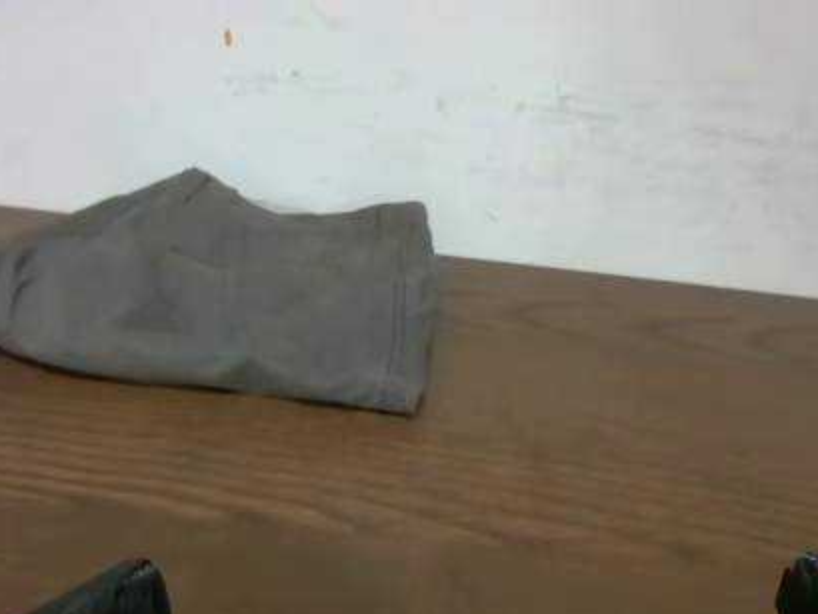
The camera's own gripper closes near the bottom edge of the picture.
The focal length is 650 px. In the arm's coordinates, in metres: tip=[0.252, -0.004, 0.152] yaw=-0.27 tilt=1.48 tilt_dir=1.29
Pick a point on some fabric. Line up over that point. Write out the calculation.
Fabric: at (179, 289)
Where the gripper would land: below the picture
Error right in the picture ≈ -0.179 m
Error up in the picture ≈ 0.325 m
Picture right, in the arm's axes = (cos(yaw), sin(yaw)) = (cos(-0.27), sin(-0.27)) = (0.964, -0.267)
Picture up, in the arm's axes = (-sin(yaw), cos(yaw)) = (0.267, 0.964)
Move = error right × picture right + error up × picture up = -0.179 × (0.964, -0.267) + 0.325 × (0.267, 0.964) = (-0.086, 0.361) m
Target = tip + move = (0.252, -0.004) + (-0.086, 0.361) = (0.166, 0.357) m
Length of the move = √((-0.086)² + 0.361²) = 0.371 m
Lined up before the move (within 0.02 m)? 0.371 ≥ 0.02, so no
